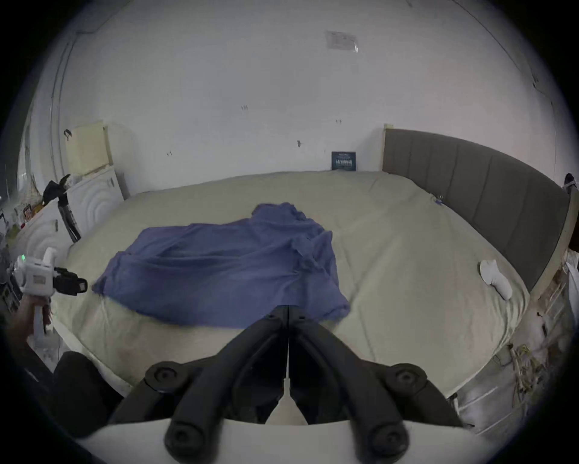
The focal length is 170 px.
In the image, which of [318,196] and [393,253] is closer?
[393,253]

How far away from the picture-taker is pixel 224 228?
0.457m

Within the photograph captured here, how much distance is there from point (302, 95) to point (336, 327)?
3.918 feet

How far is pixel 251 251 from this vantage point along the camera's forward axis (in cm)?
37.1

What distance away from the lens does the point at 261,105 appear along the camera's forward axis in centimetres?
89.5

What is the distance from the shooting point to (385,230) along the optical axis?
0.420m

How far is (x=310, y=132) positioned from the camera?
1.003 meters

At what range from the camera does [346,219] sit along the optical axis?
1.593ft

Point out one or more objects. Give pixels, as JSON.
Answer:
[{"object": "white sock", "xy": [495, 279]}, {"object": "grey headboard", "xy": [469, 188]}]

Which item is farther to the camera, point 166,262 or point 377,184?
point 377,184

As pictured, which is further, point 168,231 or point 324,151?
point 324,151

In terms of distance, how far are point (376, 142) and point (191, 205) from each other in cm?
122.0

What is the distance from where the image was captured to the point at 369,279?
30.3cm

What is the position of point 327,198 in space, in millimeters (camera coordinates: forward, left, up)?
(623, -143, 125)

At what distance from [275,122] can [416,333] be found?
47.14 inches

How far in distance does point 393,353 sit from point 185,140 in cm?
146.5

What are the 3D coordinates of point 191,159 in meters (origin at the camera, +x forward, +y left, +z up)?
(1.055, 0.719, 0.531)

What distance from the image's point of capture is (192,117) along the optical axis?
0.894 metres
